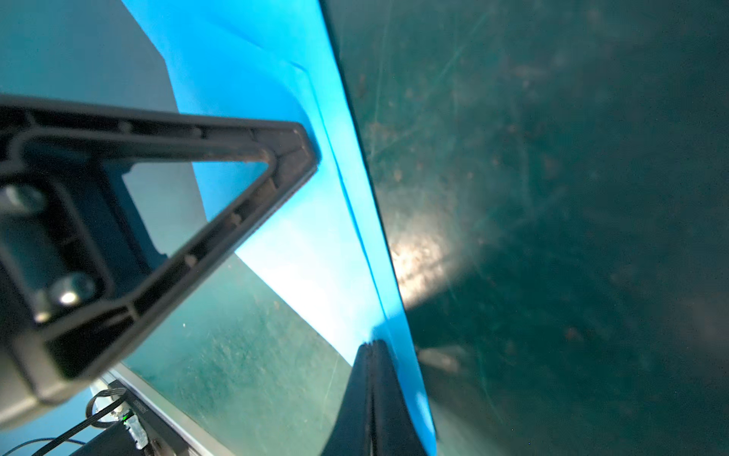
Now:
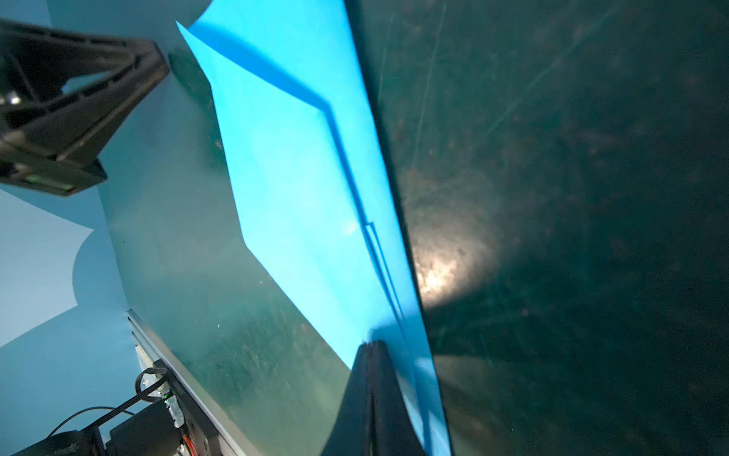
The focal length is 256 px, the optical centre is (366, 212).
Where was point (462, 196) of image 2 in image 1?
[421, 141]
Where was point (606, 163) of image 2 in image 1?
[536, 93]
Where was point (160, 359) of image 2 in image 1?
[116, 380]
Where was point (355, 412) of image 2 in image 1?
on the gripper
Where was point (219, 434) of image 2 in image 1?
[189, 447]
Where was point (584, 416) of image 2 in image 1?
[534, 327]
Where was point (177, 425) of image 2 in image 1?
[139, 447]
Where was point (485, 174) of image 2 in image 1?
[439, 118]
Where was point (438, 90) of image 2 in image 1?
[394, 43]
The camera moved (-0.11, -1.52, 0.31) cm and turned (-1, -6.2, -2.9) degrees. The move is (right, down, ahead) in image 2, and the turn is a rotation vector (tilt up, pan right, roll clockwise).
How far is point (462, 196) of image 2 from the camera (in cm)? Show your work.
Same point in image 1: (421, 141)
Lens distortion: small
Corrected for the turn = (421, 141) rotated by (1, 6.2, 2.9) degrees = (455, 138)
Disparity in y = 138 - 196 = -58 px
Pixels from centre = 138 - 212 = -74 px
Depth = (focal length * move down - pixels from centre * move ahead) / disparity = (256 * (-1.52) - (-74) * 0.31) / (-58) = (-389.12 - (-22.94)) / (-58) = -366.18 / (-58) = 6.3 cm
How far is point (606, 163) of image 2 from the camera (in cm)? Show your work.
Same point in image 1: (536, 93)
Lens distortion: small, but non-square pixels can throw off triangulation
Estimated depth ≈ 5.0 cm
